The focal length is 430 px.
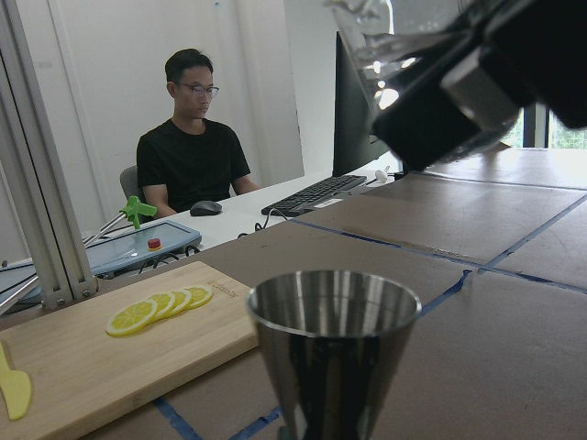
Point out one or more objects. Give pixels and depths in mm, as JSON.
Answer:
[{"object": "jigger", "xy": [336, 339], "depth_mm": 100}, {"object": "person", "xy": [193, 156], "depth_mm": 1807}]

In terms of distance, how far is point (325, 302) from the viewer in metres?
0.142

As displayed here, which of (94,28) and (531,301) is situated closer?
(531,301)

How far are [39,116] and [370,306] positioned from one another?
21.33 inches

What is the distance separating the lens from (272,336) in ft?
0.350

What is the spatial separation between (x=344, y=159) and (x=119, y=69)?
1.904m

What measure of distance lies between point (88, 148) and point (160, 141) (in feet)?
2.754

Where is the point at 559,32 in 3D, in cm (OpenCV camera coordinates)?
(4.5, -3.2, 7.2)

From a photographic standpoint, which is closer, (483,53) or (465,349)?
(483,53)

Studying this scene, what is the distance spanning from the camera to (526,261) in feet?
1.772

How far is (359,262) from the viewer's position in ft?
1.975

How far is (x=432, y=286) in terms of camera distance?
20.10 inches

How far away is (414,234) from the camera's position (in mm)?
681

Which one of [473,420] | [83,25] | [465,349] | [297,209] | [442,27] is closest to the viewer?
[442,27]

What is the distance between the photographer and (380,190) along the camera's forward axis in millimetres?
977

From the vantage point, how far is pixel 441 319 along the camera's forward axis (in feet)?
1.441

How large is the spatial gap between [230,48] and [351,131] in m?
1.823

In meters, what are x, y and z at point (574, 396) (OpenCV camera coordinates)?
(0.210, 0.130, 0.317)
